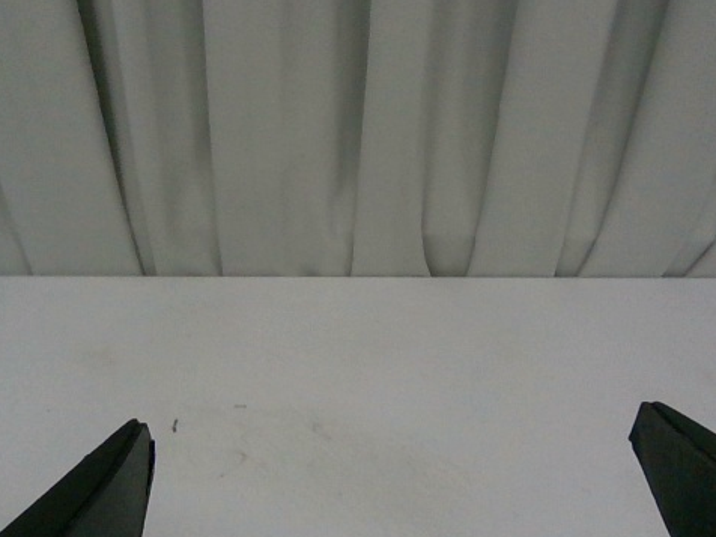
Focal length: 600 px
**Which is the far one, the spot at pixel <12, 9> or the spot at pixel <543, 357>?**
the spot at pixel <543, 357>

**Which is the far one, the spot at pixel <42, 352> or the spot at pixel <318, 435>?**
the spot at pixel <42, 352>

**Which is the far one, the spot at pixel <170, 292> or the spot at pixel <712, 409>?**
the spot at pixel <170, 292>

